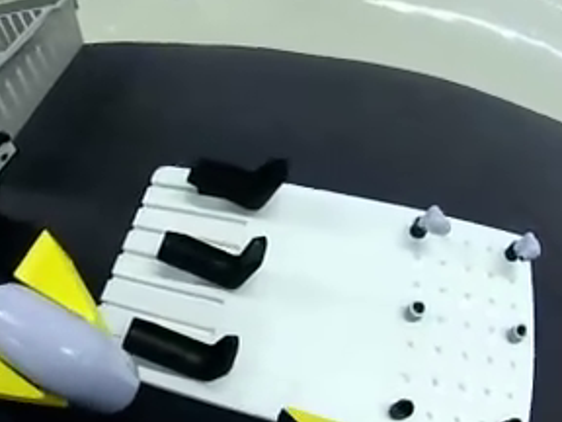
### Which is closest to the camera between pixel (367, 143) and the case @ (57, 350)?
The case @ (57, 350)

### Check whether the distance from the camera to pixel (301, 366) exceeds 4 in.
Yes

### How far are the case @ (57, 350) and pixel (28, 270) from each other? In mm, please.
40 mm

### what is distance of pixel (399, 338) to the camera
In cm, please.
23.7 cm

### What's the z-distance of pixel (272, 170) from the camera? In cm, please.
26.6 cm

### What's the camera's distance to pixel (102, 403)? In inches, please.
4.1 in

